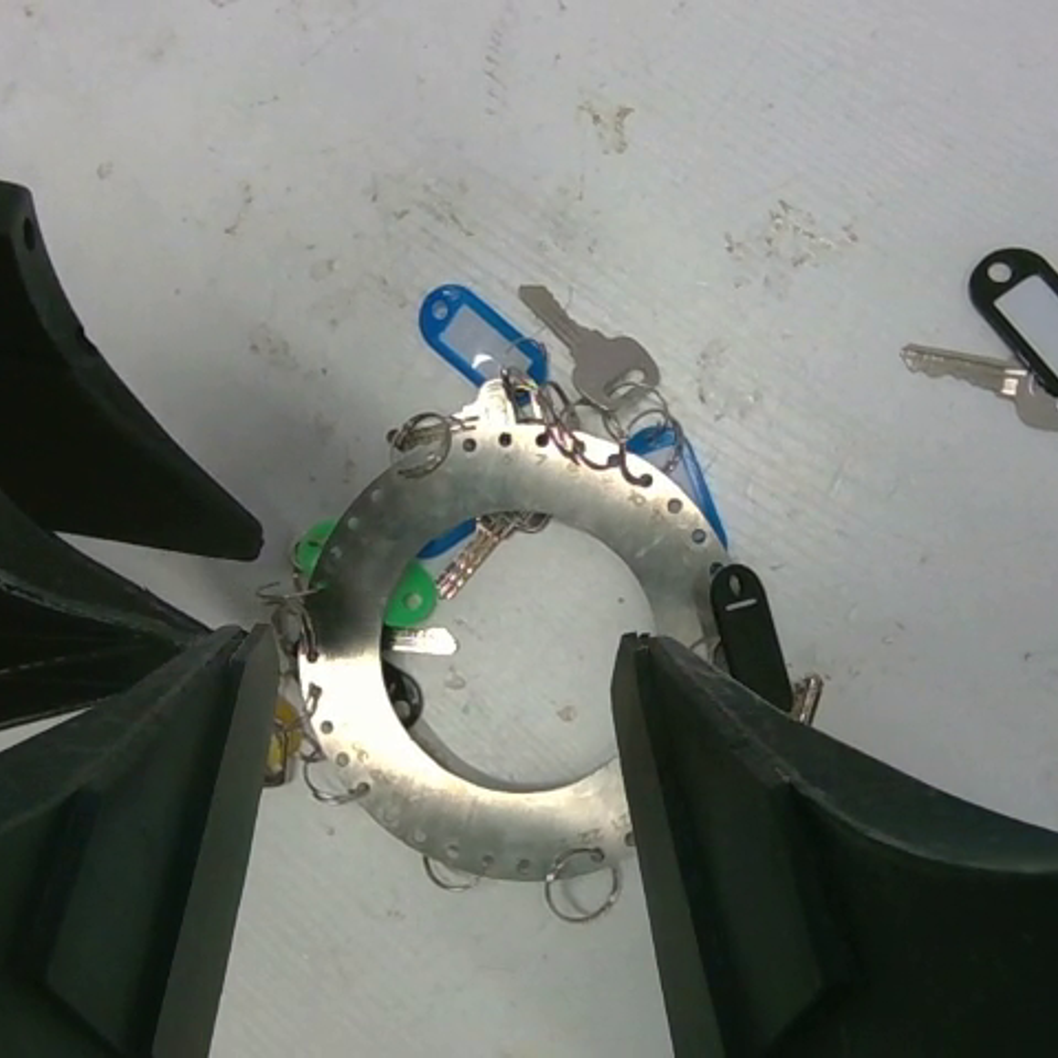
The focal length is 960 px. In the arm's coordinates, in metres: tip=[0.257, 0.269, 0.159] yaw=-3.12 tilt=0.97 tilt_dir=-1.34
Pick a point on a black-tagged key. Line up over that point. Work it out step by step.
Black-tagged key: pixel (1028, 303)
Where the gripper would land: (589, 617)
Error right in the picture ≈ 0.125 m
Error up in the picture ≈ 0.089 m
Picture right, in the arm's axes = (cos(yaw), sin(yaw)) = (cos(-3.12), sin(-3.12)) = (-1.000, -0.022)
Picture up, in the arm's axes = (-sin(yaw), cos(yaw)) = (0.022, -1.000)
Move = error right × picture right + error up × picture up = 0.125 × (-1.000, -0.022) + 0.089 × (0.022, -1.000) = (-0.123, -0.092) m
New position = tip + move = (0.257, 0.269) + (-0.123, -0.092) = (0.134, 0.177) m
Distance to move = √((-0.123)² + (-0.092)²) = 0.154 m
Lined up to begin with (within 0.02 m)? 0.154 ≥ 0.02, so no
